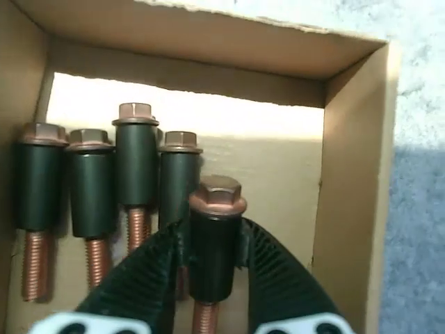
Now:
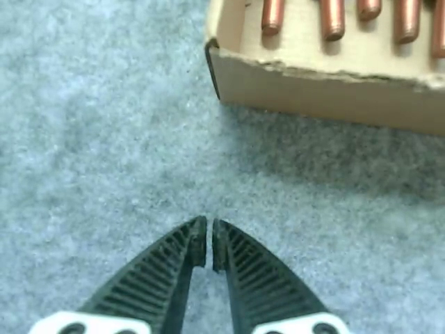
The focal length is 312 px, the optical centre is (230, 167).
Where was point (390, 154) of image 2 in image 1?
out of view
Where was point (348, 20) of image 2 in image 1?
hidden
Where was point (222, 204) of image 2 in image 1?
out of view
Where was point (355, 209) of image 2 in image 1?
out of view
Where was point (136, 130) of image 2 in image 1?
out of view
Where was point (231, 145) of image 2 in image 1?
out of view
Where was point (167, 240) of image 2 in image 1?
on the gripper
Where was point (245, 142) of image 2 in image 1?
out of view
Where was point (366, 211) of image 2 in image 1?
out of view
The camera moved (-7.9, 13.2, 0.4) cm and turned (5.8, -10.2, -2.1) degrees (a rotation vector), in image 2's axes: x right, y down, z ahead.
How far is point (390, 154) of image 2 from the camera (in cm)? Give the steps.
Match in image 1: out of view, so can't triangulate
Depth by eye ≈ 14.2 cm
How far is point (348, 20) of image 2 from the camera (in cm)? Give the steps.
Match in image 1: hidden, so can't triangulate
Depth by eye ≈ 15.1 cm
